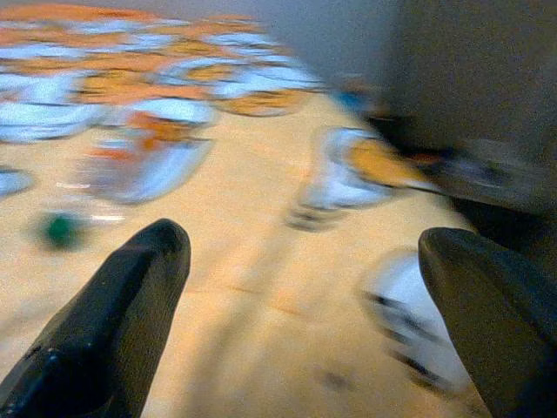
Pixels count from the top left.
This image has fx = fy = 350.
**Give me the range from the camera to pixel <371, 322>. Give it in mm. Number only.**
255

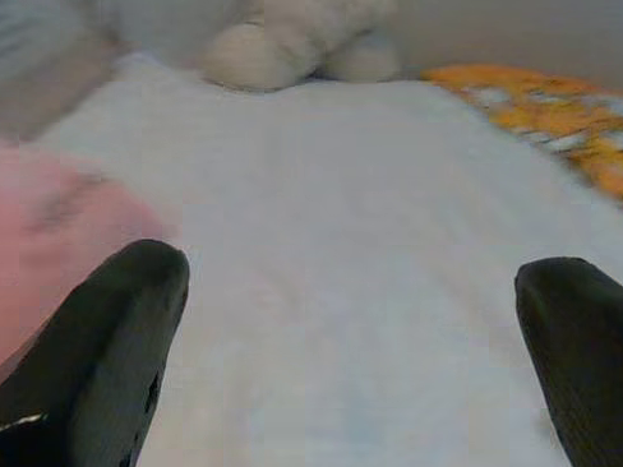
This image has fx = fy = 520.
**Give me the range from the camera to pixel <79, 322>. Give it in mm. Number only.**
69

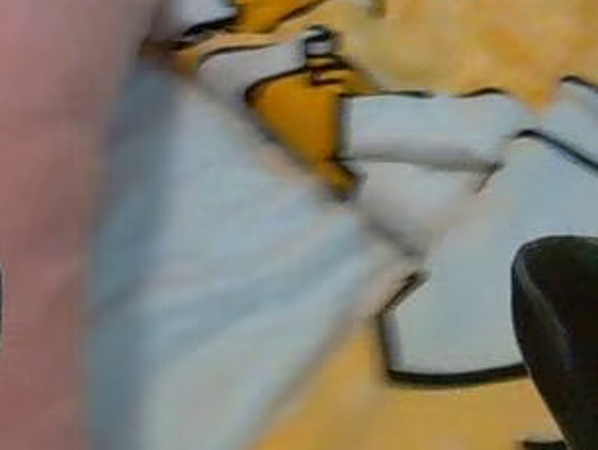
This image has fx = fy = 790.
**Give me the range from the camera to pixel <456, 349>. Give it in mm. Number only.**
262

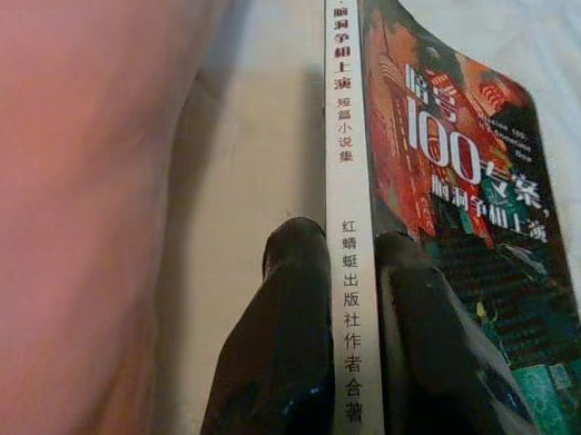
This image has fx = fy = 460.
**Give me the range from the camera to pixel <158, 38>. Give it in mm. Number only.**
144

